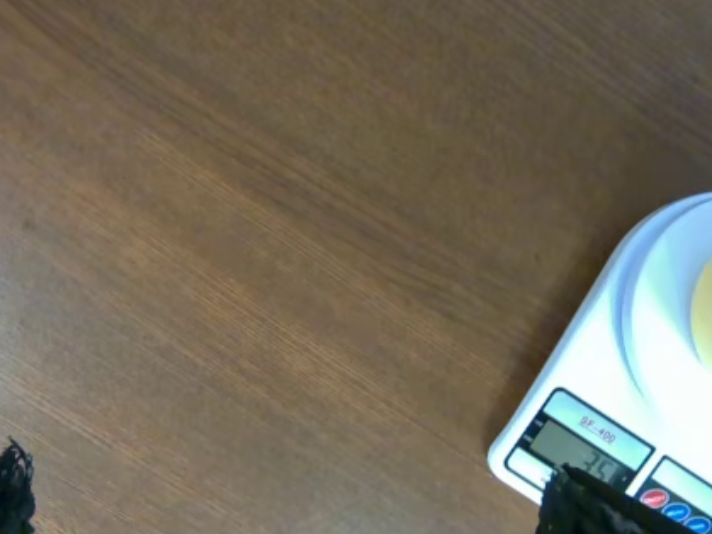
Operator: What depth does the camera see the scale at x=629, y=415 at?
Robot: Roughly 30.8 centimetres from the viewpoint.
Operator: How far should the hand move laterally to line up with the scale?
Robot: About 18.7 centimetres to the right, I think.
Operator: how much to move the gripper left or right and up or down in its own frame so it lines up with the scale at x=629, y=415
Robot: You'd move 18.7 centimetres to the right and 12.2 centimetres down.
